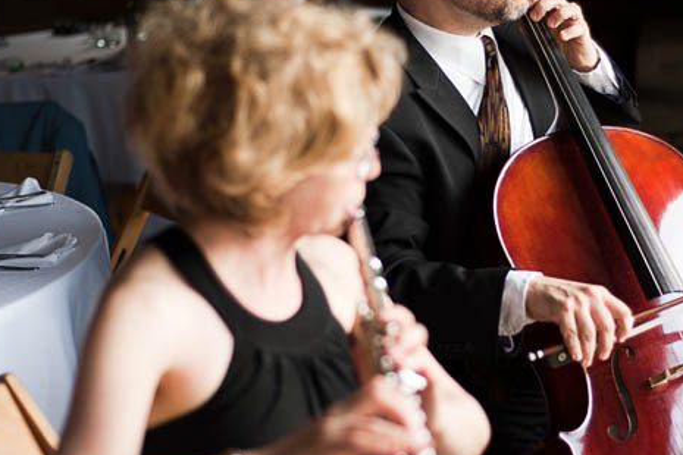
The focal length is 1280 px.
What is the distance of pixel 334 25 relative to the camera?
3.85 ft

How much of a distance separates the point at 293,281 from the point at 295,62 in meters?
0.30

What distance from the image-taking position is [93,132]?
14.5ft

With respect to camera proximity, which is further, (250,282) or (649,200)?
(649,200)

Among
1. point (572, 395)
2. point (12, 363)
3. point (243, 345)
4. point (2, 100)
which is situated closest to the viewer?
point (243, 345)

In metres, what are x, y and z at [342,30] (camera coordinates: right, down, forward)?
(0.00, -0.18, 1.17)

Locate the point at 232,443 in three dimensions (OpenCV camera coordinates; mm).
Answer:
(-106, 212, 1270)

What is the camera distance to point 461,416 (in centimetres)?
126

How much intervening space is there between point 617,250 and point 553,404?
0.28 m

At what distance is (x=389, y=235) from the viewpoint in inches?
79.0

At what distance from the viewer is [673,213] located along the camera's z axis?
1989 millimetres

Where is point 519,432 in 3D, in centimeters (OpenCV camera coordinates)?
(28, 32, 201)

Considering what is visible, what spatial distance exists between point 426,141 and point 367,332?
34.6 inches

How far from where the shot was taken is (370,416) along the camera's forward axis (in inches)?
39.7

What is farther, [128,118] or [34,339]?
[34,339]

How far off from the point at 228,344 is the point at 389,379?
0.24 metres

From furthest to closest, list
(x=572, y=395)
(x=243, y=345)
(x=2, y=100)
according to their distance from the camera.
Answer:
1. (x=2, y=100)
2. (x=572, y=395)
3. (x=243, y=345)

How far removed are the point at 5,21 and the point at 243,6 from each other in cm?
775

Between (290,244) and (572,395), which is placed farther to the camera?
(572,395)

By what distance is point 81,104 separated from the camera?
4.39 m

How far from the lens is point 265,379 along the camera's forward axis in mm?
1280

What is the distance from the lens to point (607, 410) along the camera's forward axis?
1747mm

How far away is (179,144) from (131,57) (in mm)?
115
